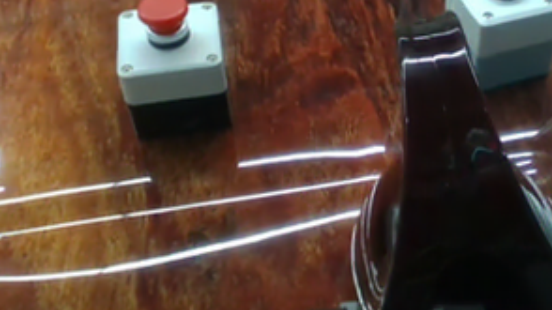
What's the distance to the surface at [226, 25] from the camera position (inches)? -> 29.2 in
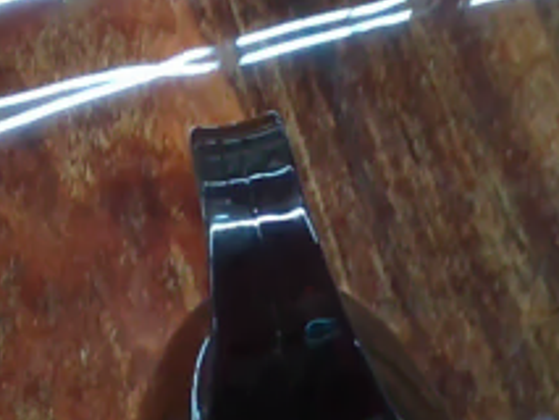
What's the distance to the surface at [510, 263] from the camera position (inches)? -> 21.3 in
